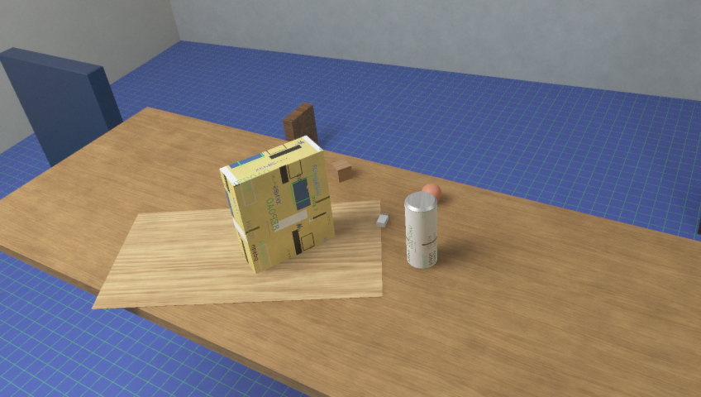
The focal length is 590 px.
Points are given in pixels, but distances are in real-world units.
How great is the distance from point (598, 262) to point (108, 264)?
880 millimetres

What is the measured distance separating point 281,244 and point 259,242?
0.150 feet

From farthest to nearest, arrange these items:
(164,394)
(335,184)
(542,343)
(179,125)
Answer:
1. (164,394)
2. (179,125)
3. (335,184)
4. (542,343)

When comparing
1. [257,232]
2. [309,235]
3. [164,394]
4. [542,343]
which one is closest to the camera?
[542,343]

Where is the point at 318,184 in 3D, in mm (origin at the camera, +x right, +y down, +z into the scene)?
(-55, -25, 1029)

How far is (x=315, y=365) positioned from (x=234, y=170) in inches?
13.20

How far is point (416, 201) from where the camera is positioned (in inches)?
38.05

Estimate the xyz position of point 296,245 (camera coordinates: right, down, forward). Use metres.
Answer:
(-0.098, 0.084, 1.073)

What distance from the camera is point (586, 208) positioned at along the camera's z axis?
8.364 feet

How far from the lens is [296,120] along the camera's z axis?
2825 millimetres

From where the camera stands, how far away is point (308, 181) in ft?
3.330

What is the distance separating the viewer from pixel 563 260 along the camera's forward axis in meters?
1.018

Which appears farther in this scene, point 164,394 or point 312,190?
point 164,394

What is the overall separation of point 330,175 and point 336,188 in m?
0.049

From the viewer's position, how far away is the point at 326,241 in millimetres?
1109

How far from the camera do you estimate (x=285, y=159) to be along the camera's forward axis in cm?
98.6

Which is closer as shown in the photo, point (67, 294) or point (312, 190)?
point (312, 190)

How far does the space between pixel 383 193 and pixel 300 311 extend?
1.121 ft

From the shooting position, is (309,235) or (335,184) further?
(335,184)

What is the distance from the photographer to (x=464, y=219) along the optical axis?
112.6 centimetres

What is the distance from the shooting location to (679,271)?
0.974 metres

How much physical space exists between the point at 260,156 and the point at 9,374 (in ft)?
5.549

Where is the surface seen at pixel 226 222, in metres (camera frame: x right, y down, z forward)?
(-0.245, 0.048, 1.181)
